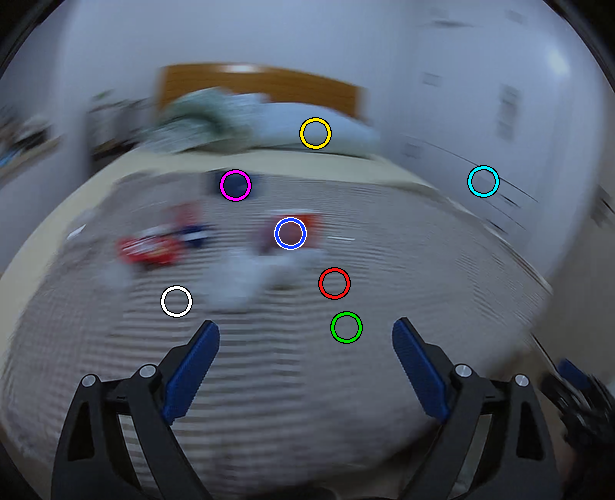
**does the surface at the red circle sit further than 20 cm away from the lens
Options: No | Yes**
Yes

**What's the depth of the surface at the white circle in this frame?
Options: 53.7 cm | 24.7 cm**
24.7 cm

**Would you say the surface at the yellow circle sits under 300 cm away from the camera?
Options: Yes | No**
Yes

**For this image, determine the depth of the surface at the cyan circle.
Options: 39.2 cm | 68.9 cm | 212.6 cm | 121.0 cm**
121.0 cm

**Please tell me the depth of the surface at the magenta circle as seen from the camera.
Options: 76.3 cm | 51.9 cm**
51.9 cm

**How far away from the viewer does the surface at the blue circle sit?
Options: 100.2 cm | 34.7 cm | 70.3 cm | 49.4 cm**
34.7 cm

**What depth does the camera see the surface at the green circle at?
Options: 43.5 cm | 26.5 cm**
26.5 cm

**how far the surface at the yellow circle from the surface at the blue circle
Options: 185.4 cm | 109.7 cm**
109.7 cm

